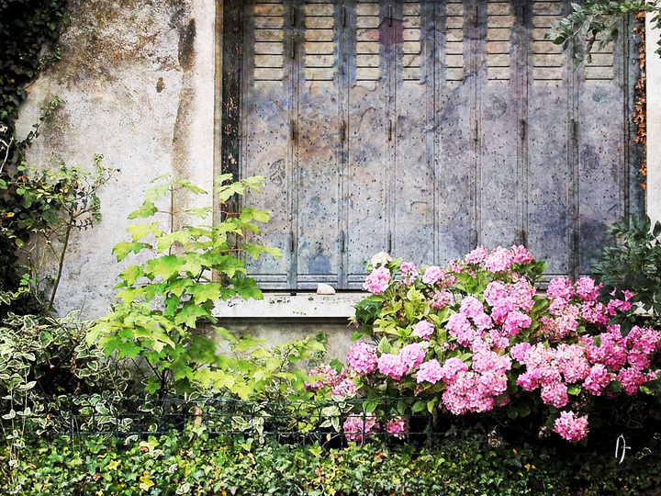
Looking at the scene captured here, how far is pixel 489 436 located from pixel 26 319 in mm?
2602

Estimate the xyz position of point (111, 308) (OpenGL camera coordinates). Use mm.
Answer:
(-1295, -355, -5212)

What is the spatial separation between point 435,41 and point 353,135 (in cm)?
84

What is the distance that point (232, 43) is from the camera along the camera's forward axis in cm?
550

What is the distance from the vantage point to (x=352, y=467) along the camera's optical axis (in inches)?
157

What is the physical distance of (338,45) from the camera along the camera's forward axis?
5.38 metres

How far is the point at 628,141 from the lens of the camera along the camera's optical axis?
5.00 metres

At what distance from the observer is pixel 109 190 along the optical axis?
5407 millimetres

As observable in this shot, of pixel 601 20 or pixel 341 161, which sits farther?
pixel 341 161

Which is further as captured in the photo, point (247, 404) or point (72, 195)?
point (72, 195)

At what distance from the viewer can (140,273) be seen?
4.47 m

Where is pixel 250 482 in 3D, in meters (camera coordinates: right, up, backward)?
(-0.36, -1.13, -4.05)

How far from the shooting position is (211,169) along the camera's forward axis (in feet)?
17.4

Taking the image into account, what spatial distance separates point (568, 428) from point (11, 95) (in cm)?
394

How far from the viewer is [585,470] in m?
3.84

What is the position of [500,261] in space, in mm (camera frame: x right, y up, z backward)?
(920, -74, -4194)

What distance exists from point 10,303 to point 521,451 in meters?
3.19

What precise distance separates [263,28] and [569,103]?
2140mm

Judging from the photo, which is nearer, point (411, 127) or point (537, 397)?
point (537, 397)

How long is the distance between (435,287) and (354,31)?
2.02 meters

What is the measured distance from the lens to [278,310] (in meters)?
5.19
